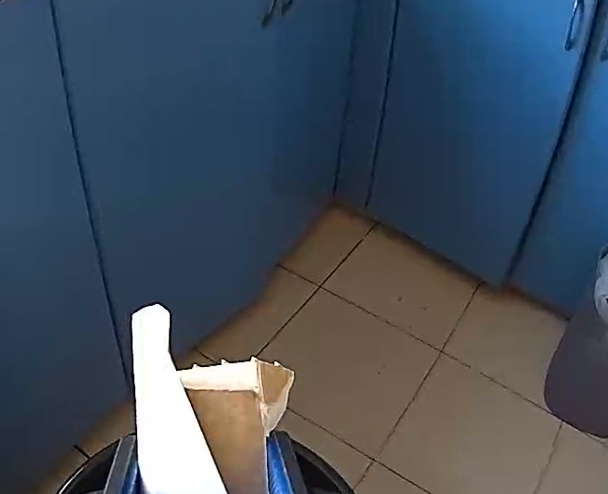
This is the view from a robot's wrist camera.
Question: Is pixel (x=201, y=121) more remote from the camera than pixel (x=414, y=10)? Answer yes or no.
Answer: no

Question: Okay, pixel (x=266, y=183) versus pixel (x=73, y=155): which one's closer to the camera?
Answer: pixel (x=73, y=155)

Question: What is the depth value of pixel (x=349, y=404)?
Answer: around 1025 mm

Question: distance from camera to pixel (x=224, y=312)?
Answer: around 1092 mm

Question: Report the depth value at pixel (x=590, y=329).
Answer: around 922 mm

